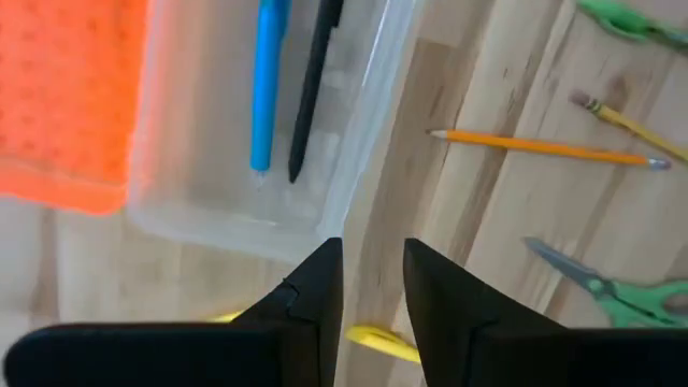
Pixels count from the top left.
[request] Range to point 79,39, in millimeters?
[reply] 209 mm
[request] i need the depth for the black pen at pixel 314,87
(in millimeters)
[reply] 223 mm
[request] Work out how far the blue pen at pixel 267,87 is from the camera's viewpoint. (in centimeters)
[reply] 21.2 cm
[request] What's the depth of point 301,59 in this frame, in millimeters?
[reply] 223 mm
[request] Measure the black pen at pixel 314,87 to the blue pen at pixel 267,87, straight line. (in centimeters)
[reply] 3.0 cm
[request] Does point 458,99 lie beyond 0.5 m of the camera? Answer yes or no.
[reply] no
